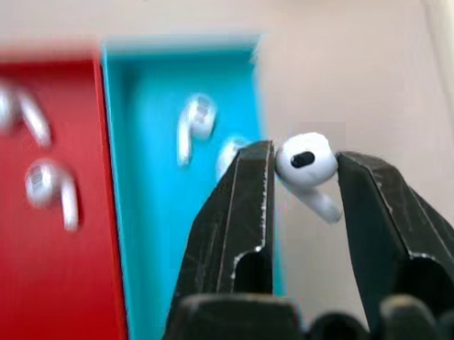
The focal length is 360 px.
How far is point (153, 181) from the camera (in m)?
0.171
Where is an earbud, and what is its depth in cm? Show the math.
Position in the image: (305, 165)
Edge pixels: (303, 134), (310, 208)
Apparent size = sqrt((310 - 303)**2 + (208 - 134)**2) = 74 px
Real size ~ 2.2 cm
Depth = focal length * real size / apparent size = 360 * 2.2 / 74 = 10.7 cm
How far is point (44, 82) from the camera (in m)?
0.165
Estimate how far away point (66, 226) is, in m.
0.162
